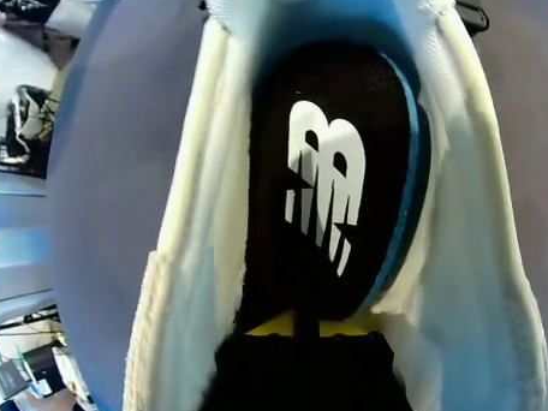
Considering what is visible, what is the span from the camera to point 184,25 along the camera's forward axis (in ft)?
0.549

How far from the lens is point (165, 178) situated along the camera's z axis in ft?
0.525

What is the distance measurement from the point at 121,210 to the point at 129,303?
73mm

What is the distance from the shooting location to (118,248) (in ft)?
0.570

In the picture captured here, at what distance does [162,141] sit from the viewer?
16.2 cm

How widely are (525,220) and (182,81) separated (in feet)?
0.811

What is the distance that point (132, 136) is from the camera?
17.3 cm

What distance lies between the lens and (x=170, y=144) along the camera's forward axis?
0.525ft

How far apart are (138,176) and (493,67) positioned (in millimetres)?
259

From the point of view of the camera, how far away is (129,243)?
0.556ft

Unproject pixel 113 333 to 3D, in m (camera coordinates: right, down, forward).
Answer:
(-0.154, 0.114, 0.179)

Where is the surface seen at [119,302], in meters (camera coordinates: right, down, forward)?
(-0.134, 0.078, 0.174)

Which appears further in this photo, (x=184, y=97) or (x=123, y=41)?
(x=123, y=41)

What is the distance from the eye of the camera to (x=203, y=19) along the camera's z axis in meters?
0.161

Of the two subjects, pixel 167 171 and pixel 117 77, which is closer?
pixel 167 171

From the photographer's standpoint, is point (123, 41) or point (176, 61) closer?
point (176, 61)

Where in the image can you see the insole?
[333,183]

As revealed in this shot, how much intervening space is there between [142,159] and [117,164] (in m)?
0.033
